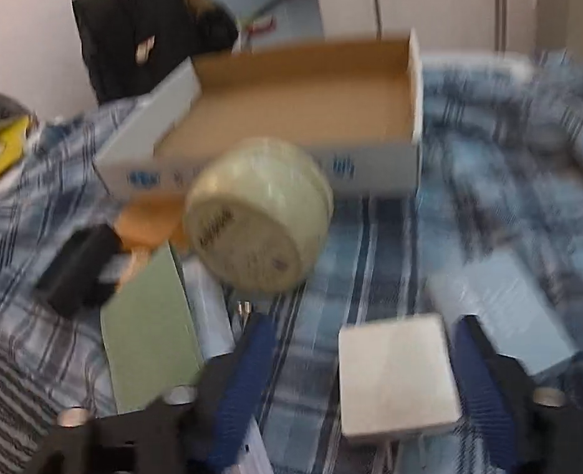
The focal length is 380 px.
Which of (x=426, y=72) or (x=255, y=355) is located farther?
(x=426, y=72)

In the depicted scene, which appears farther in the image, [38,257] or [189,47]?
[189,47]

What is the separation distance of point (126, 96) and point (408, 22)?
1.21 m

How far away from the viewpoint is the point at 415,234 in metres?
0.21

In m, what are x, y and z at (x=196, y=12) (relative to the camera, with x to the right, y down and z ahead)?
(-0.402, -0.844, 1.265)

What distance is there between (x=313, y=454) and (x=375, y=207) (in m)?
0.15

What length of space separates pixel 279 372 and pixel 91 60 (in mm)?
1565

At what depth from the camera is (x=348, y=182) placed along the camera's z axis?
220 mm

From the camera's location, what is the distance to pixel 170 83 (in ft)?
1.14

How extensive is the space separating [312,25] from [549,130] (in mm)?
2988

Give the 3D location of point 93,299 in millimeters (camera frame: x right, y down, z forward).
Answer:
(-133, 41, 228)

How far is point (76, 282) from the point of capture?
0.21m

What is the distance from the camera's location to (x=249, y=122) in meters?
0.33

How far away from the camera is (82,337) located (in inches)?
8.52

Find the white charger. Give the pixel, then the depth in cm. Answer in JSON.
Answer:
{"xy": [396, 383], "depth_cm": 13.7}

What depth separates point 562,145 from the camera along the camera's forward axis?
0.672ft

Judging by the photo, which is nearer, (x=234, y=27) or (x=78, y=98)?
(x=234, y=27)

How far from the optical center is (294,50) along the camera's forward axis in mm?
341
